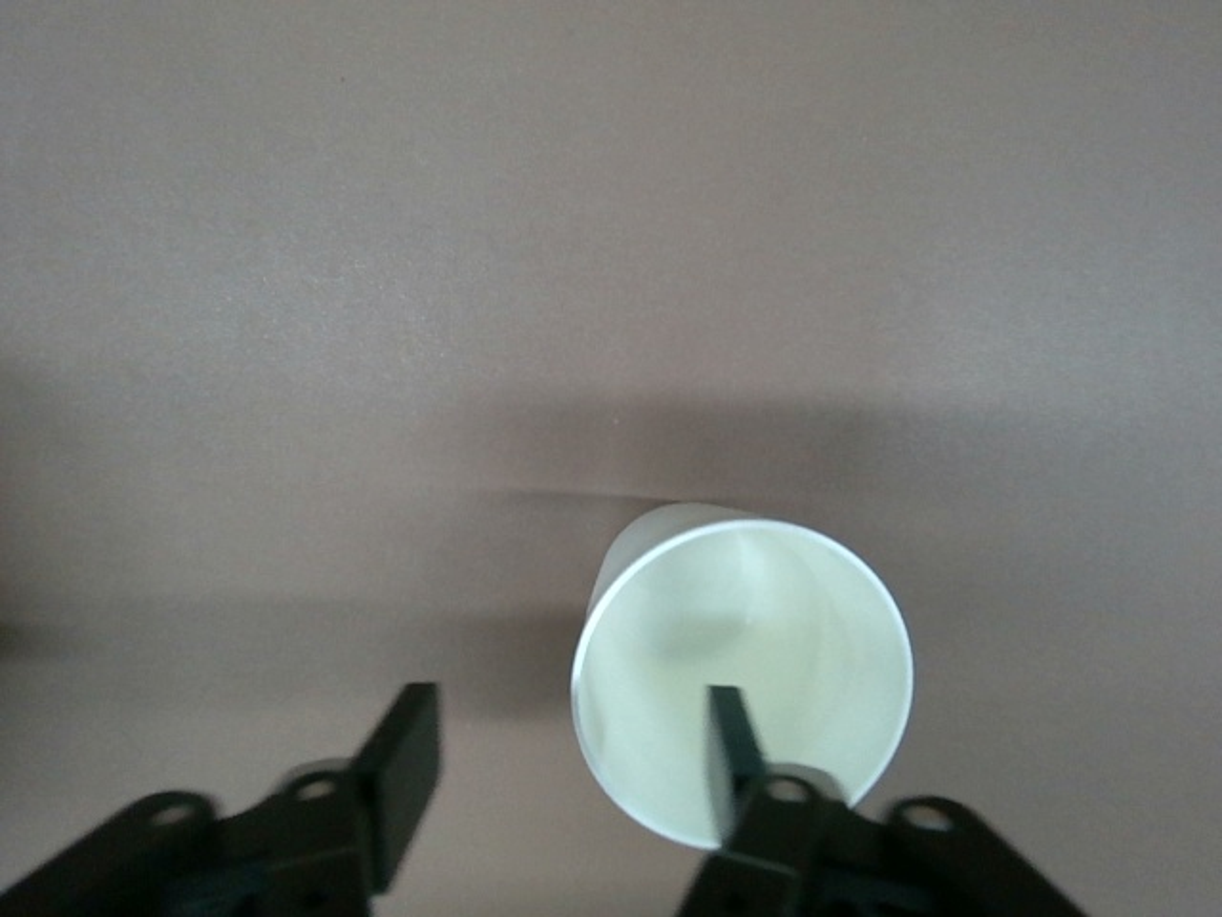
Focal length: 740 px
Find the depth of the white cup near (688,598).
24.4 cm
